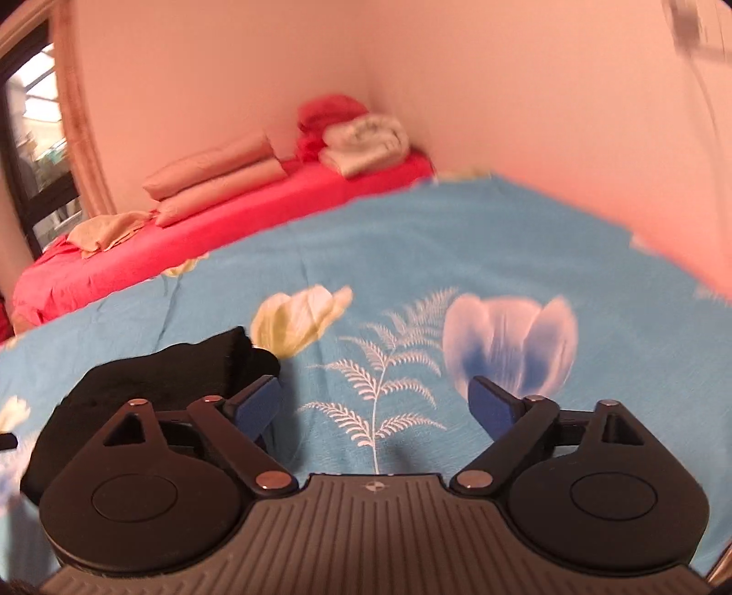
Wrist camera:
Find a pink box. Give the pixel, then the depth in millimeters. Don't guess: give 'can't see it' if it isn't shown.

can't see it

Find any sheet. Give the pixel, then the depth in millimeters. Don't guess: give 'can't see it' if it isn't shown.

(x=457, y=256), 392mm

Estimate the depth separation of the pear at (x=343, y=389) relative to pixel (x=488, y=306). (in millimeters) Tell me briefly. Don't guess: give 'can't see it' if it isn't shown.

can't see it

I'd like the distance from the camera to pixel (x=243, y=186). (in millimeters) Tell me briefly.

About 1089mm from the camera.

